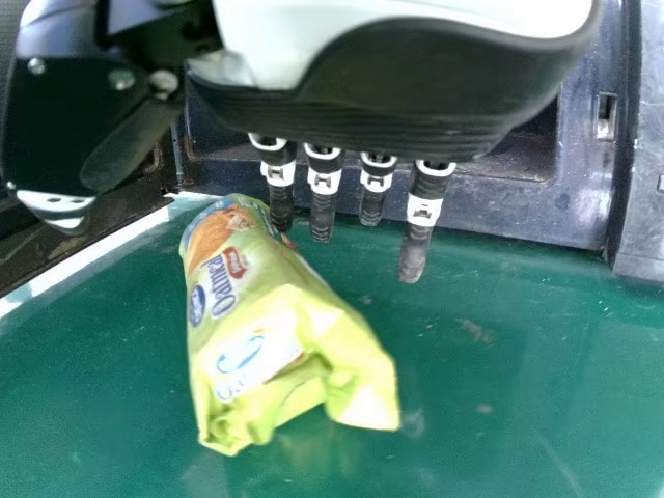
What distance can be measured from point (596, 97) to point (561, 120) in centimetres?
2.6

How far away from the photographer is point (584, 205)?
205mm

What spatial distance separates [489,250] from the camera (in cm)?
23.2

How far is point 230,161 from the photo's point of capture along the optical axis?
0.325 m

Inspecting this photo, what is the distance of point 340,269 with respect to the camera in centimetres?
22.7

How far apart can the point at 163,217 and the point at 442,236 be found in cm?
23.3

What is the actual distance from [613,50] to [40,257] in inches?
14.73

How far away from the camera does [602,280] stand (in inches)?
7.57

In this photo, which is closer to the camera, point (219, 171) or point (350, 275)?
point (350, 275)

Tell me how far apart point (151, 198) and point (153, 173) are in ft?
0.077

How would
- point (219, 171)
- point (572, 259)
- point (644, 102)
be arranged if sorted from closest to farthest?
point (644, 102), point (572, 259), point (219, 171)

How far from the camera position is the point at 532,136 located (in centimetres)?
22.2

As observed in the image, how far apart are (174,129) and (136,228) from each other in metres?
0.110

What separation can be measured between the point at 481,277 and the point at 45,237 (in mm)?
279

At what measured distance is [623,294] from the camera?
178 millimetres

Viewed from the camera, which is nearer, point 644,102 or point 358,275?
point 644,102

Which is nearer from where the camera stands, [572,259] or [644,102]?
[644,102]

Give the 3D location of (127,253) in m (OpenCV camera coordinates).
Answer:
(-0.162, 0.021, 0.252)

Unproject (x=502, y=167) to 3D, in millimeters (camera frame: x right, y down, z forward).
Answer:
(100, -37, 229)

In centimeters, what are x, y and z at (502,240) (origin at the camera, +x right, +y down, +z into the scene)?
(10.5, 1.0, 24.2)

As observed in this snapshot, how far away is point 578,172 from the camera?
0.660ft

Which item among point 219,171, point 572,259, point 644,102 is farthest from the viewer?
point 219,171

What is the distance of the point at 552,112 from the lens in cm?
20.2
